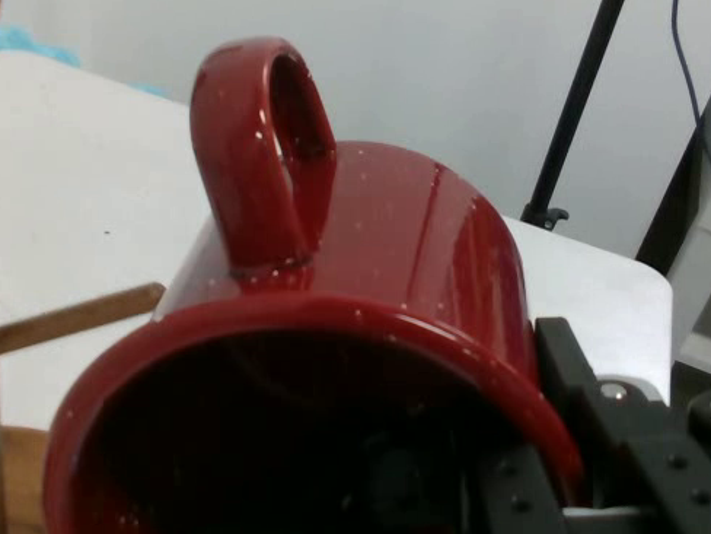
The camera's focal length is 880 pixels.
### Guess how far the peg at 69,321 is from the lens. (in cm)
28.1

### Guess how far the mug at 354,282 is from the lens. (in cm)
13.3

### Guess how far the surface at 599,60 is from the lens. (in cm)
73.9

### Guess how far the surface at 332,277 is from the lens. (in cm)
13.3

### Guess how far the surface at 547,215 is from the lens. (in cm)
85.1

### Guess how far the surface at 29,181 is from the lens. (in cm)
61.6

